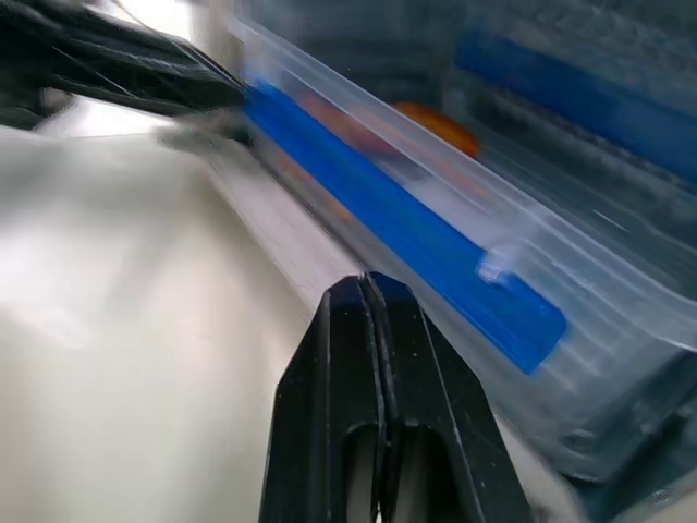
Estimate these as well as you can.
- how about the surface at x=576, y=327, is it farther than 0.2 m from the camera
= Nope.
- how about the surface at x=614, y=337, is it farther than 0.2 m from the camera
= Nope.
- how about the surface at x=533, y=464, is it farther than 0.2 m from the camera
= Nope.
